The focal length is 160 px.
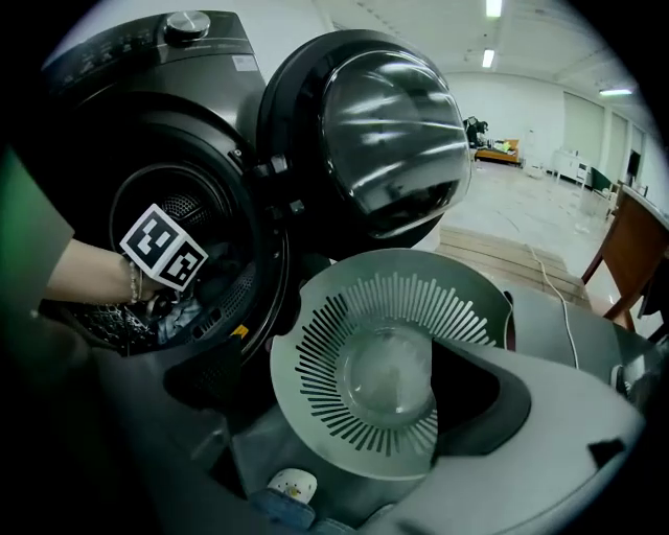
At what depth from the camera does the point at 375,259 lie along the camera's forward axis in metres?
0.31

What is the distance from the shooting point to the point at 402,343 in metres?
0.42

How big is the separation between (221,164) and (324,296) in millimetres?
293

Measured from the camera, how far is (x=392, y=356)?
40.2 centimetres

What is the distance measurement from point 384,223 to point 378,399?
1.397ft

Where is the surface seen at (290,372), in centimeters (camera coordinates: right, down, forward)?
(-7.1, 17.4, 22.5)

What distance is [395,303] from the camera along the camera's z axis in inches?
15.29

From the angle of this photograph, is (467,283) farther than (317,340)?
No

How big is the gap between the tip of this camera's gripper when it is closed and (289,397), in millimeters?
166

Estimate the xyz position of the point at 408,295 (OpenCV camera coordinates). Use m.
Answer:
(0.176, 0.069, 0.348)

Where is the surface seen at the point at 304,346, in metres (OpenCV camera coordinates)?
(-0.057, 0.159, 0.290)

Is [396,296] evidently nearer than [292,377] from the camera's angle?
No

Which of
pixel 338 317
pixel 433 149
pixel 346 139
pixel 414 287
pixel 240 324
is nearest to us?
pixel 346 139

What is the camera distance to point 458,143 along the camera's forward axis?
0.713ft

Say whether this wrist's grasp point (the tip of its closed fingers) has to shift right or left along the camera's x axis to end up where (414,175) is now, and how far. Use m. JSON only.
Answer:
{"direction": "right", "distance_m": 0.136}

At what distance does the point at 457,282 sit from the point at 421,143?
24.4 centimetres

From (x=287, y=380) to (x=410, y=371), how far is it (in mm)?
334

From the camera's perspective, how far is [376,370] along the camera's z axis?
0.39m

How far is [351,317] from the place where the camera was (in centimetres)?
40.7

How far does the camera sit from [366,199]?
0.20m

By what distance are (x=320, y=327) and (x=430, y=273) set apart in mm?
256

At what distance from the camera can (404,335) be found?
16.86 inches

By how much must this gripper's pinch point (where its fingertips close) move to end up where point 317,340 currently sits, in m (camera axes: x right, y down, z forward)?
(-0.029, 0.112, 0.225)

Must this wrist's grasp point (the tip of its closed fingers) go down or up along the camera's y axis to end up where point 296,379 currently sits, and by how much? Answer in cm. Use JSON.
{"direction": "down", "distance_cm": 13.8}

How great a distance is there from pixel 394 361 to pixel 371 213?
40.5 cm

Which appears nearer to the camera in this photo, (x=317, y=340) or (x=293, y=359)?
(x=293, y=359)

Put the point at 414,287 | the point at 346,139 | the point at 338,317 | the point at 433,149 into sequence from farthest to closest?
the point at 338,317 → the point at 414,287 → the point at 433,149 → the point at 346,139
